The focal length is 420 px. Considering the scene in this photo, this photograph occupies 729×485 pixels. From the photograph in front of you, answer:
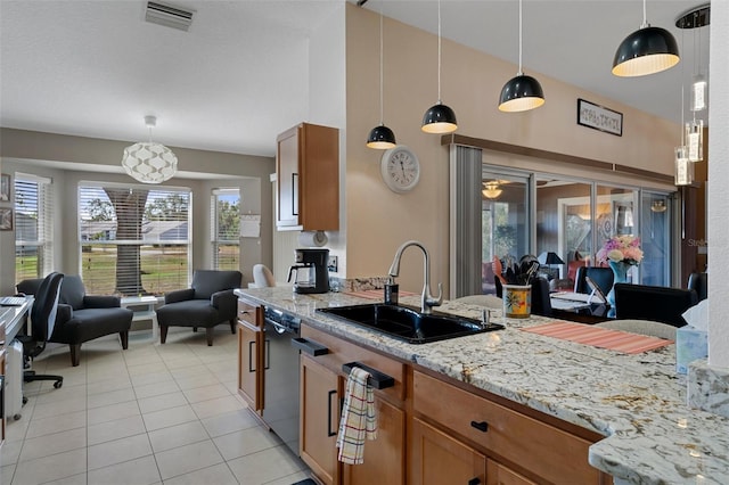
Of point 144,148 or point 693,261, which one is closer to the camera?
point 144,148

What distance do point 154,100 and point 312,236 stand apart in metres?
2.44

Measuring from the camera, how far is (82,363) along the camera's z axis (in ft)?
14.4

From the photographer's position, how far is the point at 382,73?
120 inches

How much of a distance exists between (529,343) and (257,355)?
69.1 inches

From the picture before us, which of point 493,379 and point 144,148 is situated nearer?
point 493,379

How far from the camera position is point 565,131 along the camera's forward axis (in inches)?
169

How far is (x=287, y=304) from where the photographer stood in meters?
2.44

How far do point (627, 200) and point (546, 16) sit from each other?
10.7 feet

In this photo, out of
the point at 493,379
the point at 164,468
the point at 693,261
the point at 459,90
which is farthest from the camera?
the point at 693,261

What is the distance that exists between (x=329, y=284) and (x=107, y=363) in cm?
300

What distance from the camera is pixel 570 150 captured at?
4.32 m

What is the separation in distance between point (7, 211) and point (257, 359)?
4204 millimetres

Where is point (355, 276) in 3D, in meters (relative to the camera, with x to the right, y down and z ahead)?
(-0.06, 0.24, 2.93)

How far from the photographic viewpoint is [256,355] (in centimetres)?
269

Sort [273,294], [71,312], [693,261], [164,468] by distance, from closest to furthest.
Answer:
[164,468] → [273,294] → [71,312] → [693,261]

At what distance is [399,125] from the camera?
3148 mm

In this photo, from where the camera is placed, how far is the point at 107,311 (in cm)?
487

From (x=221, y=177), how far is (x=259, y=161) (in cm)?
63

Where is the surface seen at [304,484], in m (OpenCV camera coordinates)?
(-0.32, 1.29, 2.21)

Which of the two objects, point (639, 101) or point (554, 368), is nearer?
point (554, 368)

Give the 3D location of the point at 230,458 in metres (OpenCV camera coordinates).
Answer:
(-0.80, 1.29, 2.48)

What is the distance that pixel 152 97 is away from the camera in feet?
13.3
